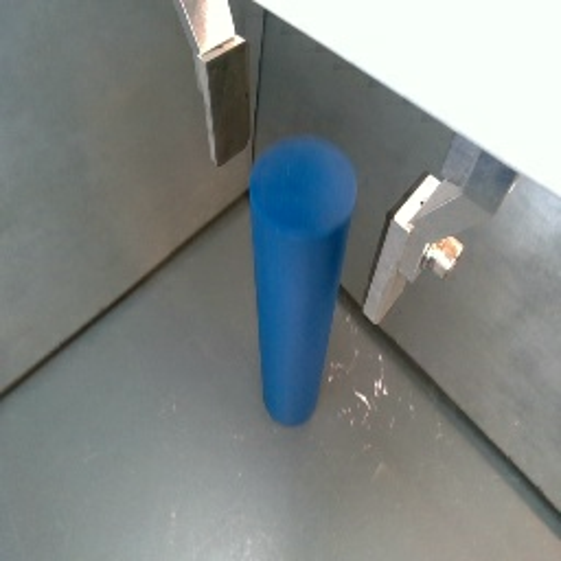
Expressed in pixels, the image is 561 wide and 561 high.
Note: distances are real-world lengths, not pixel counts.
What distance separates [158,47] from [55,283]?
0.536 feet

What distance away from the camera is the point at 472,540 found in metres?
0.208

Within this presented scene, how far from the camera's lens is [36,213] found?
24.6 centimetres

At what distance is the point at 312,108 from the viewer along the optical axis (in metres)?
0.293

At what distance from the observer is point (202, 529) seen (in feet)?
0.694

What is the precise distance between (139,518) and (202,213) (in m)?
0.187

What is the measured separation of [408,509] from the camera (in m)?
0.216

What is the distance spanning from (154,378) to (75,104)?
0.540 ft

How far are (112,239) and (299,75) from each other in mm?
189

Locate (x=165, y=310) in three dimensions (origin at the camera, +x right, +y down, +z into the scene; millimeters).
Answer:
(-89, 17, 283)

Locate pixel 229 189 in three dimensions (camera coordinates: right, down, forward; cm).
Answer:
(-4.2, -6.6, 32.2)

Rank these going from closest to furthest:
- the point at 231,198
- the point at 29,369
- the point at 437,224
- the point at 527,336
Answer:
the point at 437,224
the point at 527,336
the point at 29,369
the point at 231,198

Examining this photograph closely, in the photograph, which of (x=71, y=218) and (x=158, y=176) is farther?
(x=158, y=176)

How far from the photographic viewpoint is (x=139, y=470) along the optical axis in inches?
8.94

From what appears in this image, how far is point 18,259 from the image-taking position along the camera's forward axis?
0.242 m

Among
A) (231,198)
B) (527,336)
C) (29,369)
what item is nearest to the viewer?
(527,336)

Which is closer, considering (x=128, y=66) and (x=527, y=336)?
(x=527, y=336)

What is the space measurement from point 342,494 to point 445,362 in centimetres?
9.8

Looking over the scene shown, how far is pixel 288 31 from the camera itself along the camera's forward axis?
306 millimetres

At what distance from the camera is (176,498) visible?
22.0 cm

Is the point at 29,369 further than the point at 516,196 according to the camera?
Yes

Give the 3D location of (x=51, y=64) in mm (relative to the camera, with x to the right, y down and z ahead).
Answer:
(-161, -118, 245)

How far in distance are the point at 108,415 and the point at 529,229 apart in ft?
0.977
